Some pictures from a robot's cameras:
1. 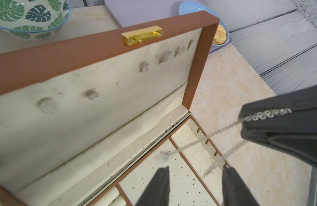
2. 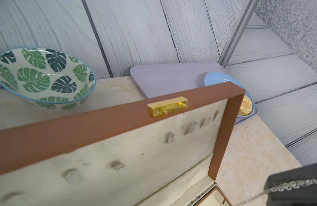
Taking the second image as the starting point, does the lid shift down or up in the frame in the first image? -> up
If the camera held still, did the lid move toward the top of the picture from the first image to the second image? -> no
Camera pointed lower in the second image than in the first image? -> no
